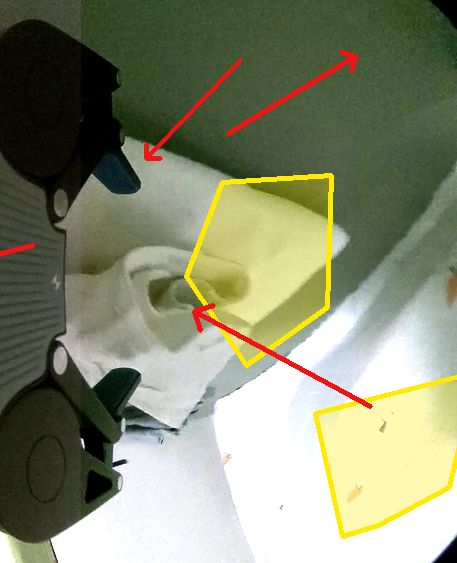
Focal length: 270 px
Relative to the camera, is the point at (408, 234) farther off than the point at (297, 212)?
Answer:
Yep
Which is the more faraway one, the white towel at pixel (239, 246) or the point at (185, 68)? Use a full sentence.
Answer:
Seen from the camera, of the white towel at pixel (239, 246) and the point at (185, 68) the further one is the white towel at pixel (239, 246).
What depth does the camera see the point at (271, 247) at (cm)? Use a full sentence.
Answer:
In camera coordinates, the point at (271, 247) has a depth of 27.3cm.
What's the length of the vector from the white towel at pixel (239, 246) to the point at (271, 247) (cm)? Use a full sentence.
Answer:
distance from the white towel at pixel (239, 246) to the point at (271, 247) is roughly 3.7cm
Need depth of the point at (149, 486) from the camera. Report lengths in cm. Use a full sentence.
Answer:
The point at (149, 486) appears at a camera distance of 70.7cm.
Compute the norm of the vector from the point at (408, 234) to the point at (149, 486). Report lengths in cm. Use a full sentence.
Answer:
The straight-line distance between the point at (408, 234) and the point at (149, 486) is 104.6cm.
